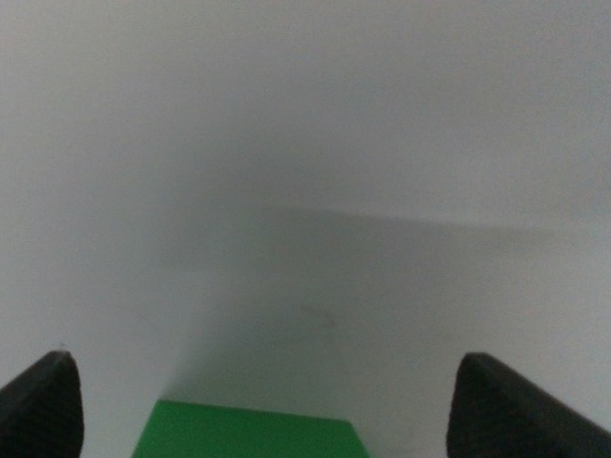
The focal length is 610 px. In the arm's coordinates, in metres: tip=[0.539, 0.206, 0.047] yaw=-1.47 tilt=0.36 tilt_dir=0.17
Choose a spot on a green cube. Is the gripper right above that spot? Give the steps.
Green cube: at (257, 450)
Where the gripper would land: (262, 368)
Offset right in the image ≈ -0.002 m
Offset up in the image ≈ -0.019 m
Image right, in the arm's axes = (cos(yaw), sin(yaw)) = (cos(-1.47), sin(-1.47)) = (0.101, -0.995)
Image up, in the arm's axes = (-sin(yaw), cos(yaw)) = (0.995, 0.101)
Move = offset right × image right + offset up × image up = -0.002 × (0.101, -0.995) + (-0.019) × (0.995, 0.101) = (-0.019, 0.000) m
Goal = tip + move = (0.539, 0.206) + (-0.019, 0.000) = (0.520, 0.206) m
Distance to move = √((-0.019)² + 0.000²) = 0.019 m
Lined up (within 0.02 m)? 0.019 < 0.02, so yes
